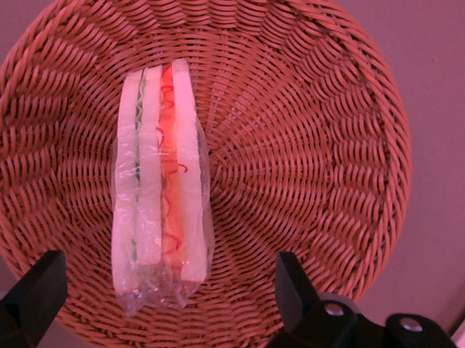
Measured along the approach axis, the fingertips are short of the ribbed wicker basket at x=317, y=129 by 4.8 inches.
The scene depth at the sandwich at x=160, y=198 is 7.5 inches.
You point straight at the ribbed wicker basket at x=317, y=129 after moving 4.1 inches to the right and 1.7 inches up.
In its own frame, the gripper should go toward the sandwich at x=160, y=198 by 0.4 inches to the left and 0.7 inches up.
